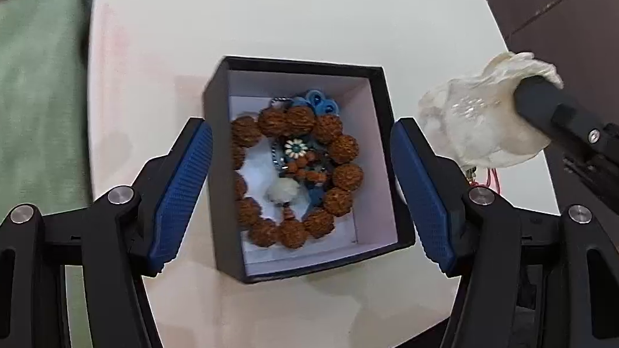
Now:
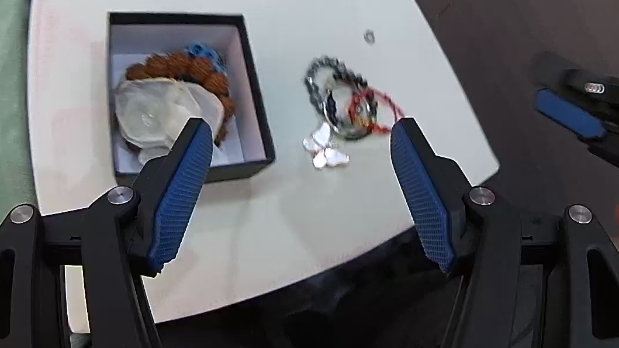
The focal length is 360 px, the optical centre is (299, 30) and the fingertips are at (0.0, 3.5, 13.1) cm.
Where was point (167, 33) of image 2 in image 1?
[286, 80]
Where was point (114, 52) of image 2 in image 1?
[230, 103]
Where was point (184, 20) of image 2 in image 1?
[310, 69]
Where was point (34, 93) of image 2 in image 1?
[99, 141]
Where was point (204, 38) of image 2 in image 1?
[326, 87]
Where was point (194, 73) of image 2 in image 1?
[320, 135]
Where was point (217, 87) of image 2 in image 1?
[345, 152]
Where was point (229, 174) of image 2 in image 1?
[354, 255]
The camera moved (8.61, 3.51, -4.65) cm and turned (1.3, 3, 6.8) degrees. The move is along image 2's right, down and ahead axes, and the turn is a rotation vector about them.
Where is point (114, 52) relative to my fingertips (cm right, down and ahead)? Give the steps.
In image 1: (230, 103)
Lens distortion: too large to triangulate
Depth by eye ≈ 26.4 cm
Right of the camera ≈ -15.0 cm
Down from the camera ≈ 1.8 cm
Offset = (right, down, depth) - fingertips = (-15.0, 1.8, 26.4) - (0.0, 3.5, 13.1) = (-15.0, -1.7, 13.3) cm
Would the fingertips close on that exact spot? no
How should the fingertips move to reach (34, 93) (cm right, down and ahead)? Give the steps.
In image 1: (99, 141)
Lens distortion: large, but it mostly cancels out here
Corrected for the turn = (99, 141) rotated by (-1.3, -3, -6.8) degrees = (88, 179)
Parallax in y = 179 - 93 = 86 px
Pixels from centre = 179 - 30 = 149 px
Depth = (focal length · move down - pixels from centre · move ahead) / parallax = (360 · 3.51 - 149 · (-4.65)) / 86 = (1263.6 - (-692.85)) / 86 = 1956.45 / 86 = 22.7 cm
Right of the camera ≈ -21.1 cm
Down from the camera ≈ 5.0 cm
Offset = (right, down, depth) - fingertips = (-21.1, 5.0, 22.7) - (0.0, 3.5, 13.1) = (-21.1, 1.5, 9.6) cm
Would the fingertips close on that exact spot? no
